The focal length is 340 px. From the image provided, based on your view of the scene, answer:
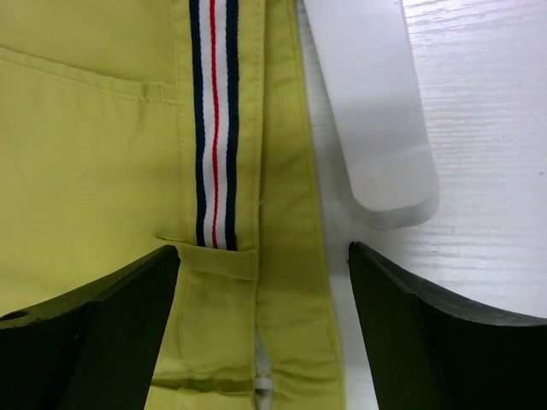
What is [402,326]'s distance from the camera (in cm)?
8.6

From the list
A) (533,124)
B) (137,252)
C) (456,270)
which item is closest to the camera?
(533,124)

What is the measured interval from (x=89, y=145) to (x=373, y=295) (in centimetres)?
13.9

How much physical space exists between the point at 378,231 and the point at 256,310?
6.9 centimetres

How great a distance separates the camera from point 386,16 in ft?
0.385

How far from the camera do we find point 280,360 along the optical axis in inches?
6.71

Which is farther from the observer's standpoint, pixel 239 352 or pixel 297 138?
pixel 239 352

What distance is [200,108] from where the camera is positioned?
141mm

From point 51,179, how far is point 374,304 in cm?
15.9

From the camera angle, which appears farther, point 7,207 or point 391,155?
point 7,207

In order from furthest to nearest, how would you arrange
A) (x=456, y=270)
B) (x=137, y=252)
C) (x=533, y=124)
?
(x=137, y=252)
(x=456, y=270)
(x=533, y=124)

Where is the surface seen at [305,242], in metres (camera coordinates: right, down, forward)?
(0.013, 0.015, 0.150)

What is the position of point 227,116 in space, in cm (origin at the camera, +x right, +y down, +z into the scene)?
(-2.0, -3.8, 13.9)

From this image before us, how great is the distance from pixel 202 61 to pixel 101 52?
0.045 metres

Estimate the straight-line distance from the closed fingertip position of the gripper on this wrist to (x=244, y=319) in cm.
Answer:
4.0

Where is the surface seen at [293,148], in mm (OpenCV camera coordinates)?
(8, -24, 139)

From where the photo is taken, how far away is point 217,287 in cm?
16.2

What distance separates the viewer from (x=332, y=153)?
0.450ft

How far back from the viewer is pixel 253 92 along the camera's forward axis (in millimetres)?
134

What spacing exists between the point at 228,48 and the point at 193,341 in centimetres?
14.1

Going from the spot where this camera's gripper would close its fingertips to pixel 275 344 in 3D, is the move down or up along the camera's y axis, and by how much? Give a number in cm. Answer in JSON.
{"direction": "down", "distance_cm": 4.9}

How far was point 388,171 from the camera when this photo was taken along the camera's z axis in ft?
0.442

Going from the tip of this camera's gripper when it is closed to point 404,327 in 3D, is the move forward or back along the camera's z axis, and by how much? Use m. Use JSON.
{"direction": "back", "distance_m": 0.064}

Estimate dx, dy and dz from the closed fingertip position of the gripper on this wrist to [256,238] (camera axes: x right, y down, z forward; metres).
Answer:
(-0.003, -0.005, 0.002)

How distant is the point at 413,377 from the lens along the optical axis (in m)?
0.080

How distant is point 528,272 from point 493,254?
0.016 m

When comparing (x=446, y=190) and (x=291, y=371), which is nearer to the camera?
(x=446, y=190)
